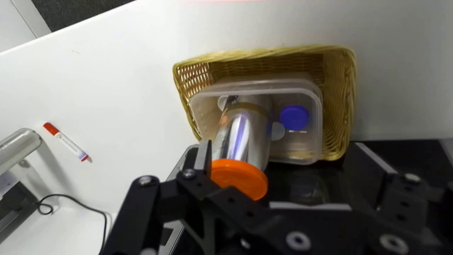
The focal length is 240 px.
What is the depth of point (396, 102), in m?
0.34
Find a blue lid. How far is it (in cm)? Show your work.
Position in the image: (294, 114)
Opposite edges: (279, 117), (308, 117)
Apparent size = 308 - 279 = 29 px
Physical size ≈ 3.9 cm
Depth = focal length * physical size / apparent size = 240 * 3.9 / 29 = 32.3 cm
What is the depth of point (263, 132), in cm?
31.1
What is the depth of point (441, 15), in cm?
27.9
